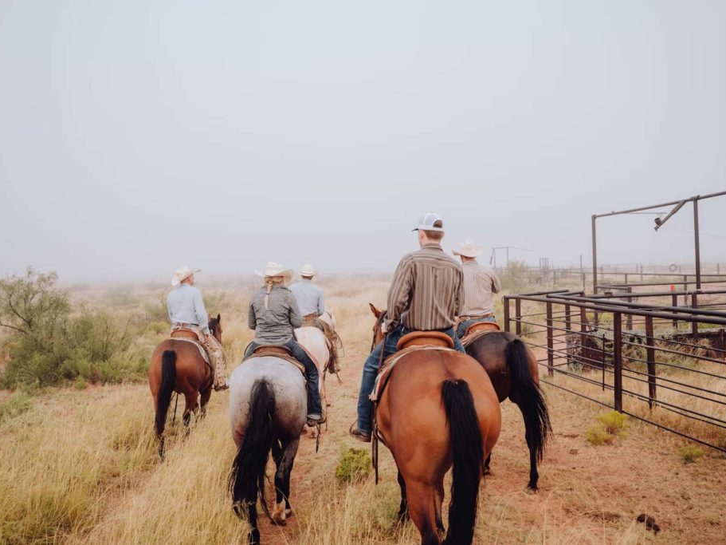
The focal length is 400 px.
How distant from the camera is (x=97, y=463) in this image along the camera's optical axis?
483 centimetres

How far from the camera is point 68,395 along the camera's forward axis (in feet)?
27.1

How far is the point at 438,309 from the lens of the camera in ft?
11.6

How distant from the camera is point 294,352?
4.75m

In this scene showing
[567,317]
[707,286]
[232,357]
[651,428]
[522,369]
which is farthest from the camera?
[707,286]

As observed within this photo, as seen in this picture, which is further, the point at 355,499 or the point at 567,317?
the point at 567,317

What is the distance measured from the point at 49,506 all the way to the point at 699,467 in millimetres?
6992

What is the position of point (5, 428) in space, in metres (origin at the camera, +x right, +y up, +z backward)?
(-5.35, -2.33, -5.98)

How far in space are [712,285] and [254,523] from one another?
46299 mm

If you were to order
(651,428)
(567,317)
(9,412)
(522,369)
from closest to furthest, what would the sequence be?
(522,369) → (651,428) → (9,412) → (567,317)

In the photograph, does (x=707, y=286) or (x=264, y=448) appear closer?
(x=264, y=448)

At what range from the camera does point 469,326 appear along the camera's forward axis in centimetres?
541

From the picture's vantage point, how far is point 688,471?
180 inches

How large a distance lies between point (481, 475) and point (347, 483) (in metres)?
2.32

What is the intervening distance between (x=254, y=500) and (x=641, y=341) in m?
8.95

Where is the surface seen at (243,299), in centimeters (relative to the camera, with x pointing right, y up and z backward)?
(-818, -190, -2741)

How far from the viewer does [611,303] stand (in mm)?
5807

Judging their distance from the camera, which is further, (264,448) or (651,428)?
(651,428)

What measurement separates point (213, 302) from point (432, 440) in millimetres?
16531

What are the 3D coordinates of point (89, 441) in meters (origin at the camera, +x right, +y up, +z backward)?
(-3.67, -2.28, -5.38)

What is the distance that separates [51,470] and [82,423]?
5.65ft

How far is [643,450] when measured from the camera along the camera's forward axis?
5.13 metres

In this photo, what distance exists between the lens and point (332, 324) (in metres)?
8.19
